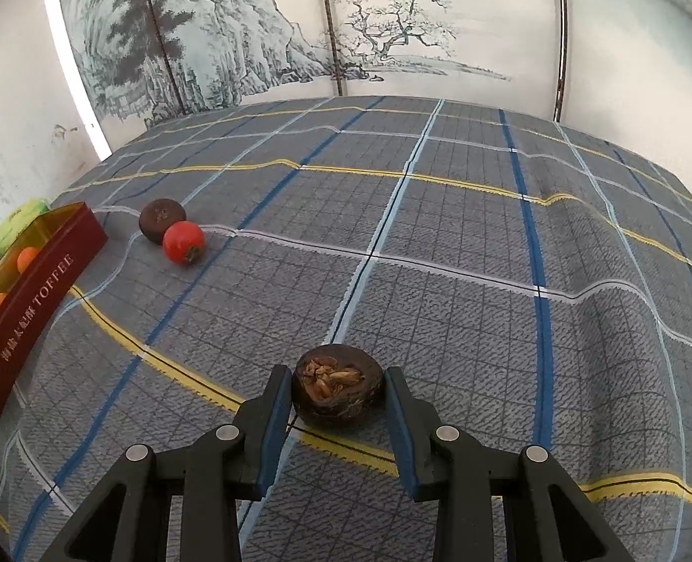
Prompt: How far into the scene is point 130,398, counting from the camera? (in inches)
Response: It's roughly 5.0 inches from the lens.

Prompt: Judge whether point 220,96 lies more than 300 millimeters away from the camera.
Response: Yes.

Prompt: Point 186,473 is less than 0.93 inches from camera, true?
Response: No.

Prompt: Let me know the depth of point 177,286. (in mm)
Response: I'd say 186 millimeters.

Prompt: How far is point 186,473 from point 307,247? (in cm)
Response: That's roughly 15.8 centimeters.

